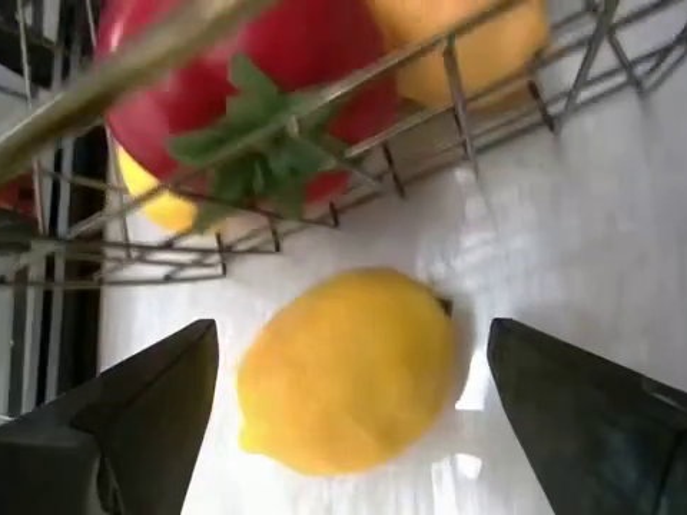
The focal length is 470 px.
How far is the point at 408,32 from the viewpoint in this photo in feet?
0.388

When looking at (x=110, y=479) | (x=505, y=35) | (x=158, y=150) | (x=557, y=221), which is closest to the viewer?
(x=110, y=479)

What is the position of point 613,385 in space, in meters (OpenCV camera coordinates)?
(0.042, 0.020, 0.074)

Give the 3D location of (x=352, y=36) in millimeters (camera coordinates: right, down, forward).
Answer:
(2, -44, 93)

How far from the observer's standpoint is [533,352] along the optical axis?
0.090 metres

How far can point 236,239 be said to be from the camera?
0.180 metres

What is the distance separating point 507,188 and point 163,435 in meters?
0.120

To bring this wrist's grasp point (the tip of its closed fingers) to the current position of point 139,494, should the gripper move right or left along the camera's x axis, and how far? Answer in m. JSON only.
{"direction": "left", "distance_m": 0.033}

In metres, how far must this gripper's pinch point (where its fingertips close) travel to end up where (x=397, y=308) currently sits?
0.016

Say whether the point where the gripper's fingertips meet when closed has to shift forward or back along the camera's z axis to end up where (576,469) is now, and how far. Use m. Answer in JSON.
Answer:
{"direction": "back", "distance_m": 0.031}

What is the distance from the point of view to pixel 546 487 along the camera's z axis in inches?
3.47

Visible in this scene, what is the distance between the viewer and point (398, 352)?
114mm

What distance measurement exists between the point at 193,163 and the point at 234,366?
104 mm

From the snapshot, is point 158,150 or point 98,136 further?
point 98,136

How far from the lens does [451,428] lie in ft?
0.467

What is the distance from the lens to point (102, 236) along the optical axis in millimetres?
211

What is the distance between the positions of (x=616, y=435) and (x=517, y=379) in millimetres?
26

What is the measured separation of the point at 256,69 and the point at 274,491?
5.50 inches

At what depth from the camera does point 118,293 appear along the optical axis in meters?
0.201

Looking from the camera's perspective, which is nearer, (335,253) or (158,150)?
(158,150)

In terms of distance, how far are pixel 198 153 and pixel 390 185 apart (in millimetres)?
86

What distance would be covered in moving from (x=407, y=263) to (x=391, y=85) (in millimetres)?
64

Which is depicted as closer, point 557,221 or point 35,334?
point 557,221

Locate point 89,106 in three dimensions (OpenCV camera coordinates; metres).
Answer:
(-0.028, -0.017, 0.049)

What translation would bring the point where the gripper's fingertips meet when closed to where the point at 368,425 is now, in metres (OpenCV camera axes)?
(0.004, 0.020, 0.002)

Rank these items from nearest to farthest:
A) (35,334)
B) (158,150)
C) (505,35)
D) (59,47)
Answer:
1. (158,150)
2. (505,35)
3. (35,334)
4. (59,47)

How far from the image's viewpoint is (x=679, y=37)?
13.7 centimetres
